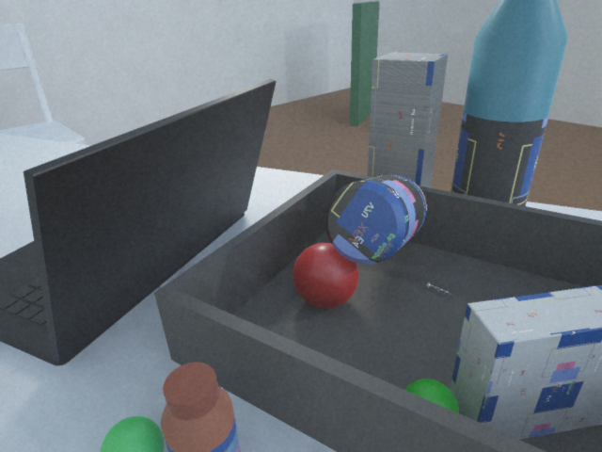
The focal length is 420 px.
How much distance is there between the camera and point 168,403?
0.230 meters

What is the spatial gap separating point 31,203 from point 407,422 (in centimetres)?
26.4

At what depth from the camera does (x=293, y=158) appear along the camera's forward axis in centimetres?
265.3

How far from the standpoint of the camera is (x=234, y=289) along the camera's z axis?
40.6cm

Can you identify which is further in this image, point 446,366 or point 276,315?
point 276,315

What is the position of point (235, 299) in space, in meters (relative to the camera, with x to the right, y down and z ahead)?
(-0.065, 0.073, 0.412)

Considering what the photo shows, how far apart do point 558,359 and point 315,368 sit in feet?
0.485

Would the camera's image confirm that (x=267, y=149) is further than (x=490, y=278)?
Yes

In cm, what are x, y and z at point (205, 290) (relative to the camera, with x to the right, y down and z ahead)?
(-8.5, 5.7, 36.9)

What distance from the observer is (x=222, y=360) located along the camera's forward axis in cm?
32.0

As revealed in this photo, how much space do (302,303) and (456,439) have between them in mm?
222

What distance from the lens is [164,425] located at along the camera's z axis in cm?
24.1

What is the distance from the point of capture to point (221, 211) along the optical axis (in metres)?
0.523

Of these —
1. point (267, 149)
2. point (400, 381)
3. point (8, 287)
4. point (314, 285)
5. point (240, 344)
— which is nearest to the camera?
point (240, 344)

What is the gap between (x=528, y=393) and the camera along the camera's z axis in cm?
26.5

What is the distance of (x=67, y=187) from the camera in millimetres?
276

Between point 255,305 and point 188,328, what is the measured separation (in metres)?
0.107
